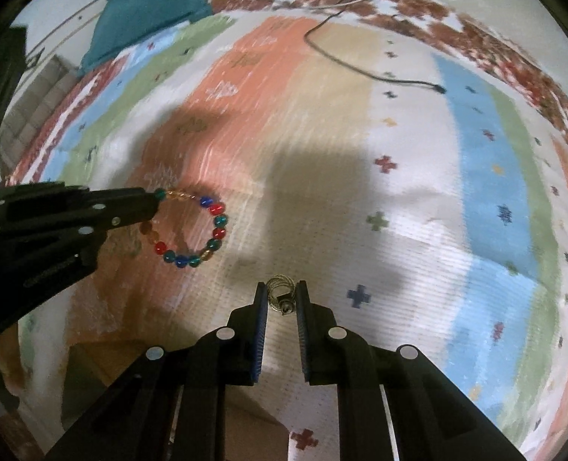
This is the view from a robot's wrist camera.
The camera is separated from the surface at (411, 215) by 159 millimeters.
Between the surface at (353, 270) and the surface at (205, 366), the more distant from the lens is the surface at (353, 270).
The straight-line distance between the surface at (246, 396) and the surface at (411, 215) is 180 millimeters.
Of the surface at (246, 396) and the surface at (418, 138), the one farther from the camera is the surface at (418, 138).
